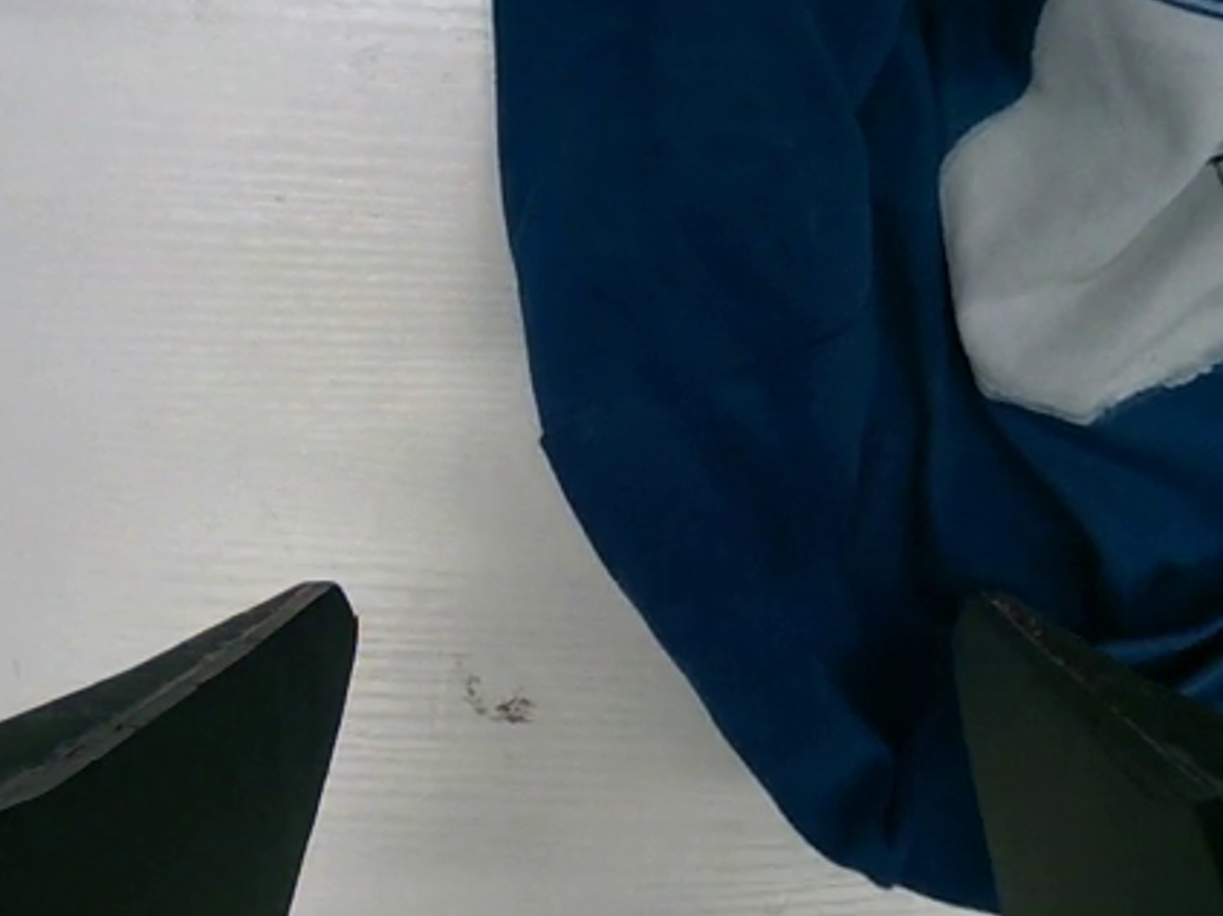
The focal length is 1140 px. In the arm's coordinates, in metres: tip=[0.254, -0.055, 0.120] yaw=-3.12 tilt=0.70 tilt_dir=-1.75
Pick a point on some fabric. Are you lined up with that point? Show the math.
Fabric: at (1068, 192)
Where the gripper would land, going straight down: (595, 489)
Gap right in the image ≈ 0.090 m
Gap up in the image ≈ 0.059 m
Image right, in the arm's axes = (cos(yaw), sin(yaw)) = (cos(-3.12), sin(-3.12)) = (-1.000, -0.022)
Image up, in the arm's axes = (-sin(yaw), cos(yaw)) = (0.022, -1.000)
Move = gap right × image right + gap up × image up = 0.090 × (-1.000, -0.022) + 0.059 × (0.022, -1.000) = (-0.089, -0.061) m
New position = tip + move = (0.254, -0.055) + (-0.089, -0.061) = (0.165, -0.116) m
Distance to move = √((-0.089)² + (-0.061)²) = 0.108 m
Lined up (within 0.02 m)? 0.108 ≥ 0.02, so no
